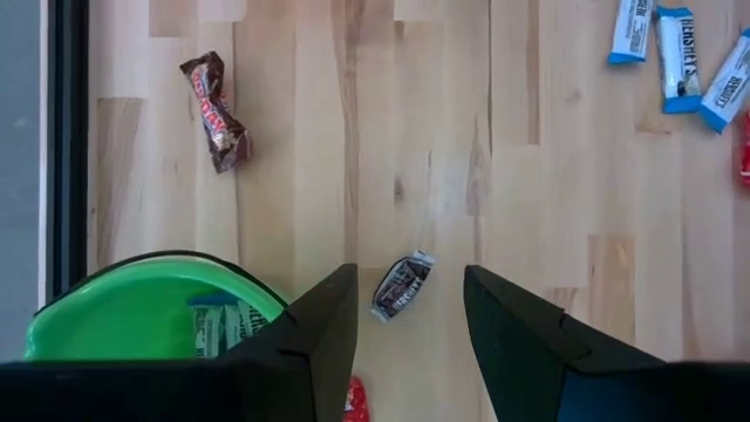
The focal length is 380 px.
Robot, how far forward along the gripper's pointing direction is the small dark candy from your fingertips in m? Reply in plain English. That'd be 0.186 m.
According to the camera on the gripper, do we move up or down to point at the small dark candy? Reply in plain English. Go down.
